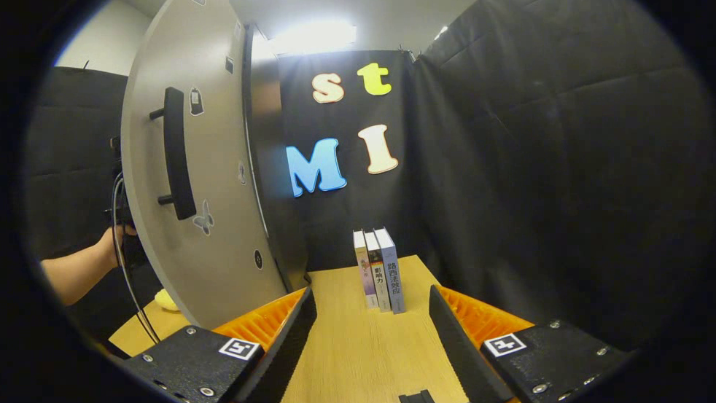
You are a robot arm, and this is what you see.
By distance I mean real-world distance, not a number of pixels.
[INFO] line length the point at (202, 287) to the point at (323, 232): 968mm
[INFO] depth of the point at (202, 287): 205mm
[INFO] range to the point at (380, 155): 1210mm
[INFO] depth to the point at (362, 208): 1188mm
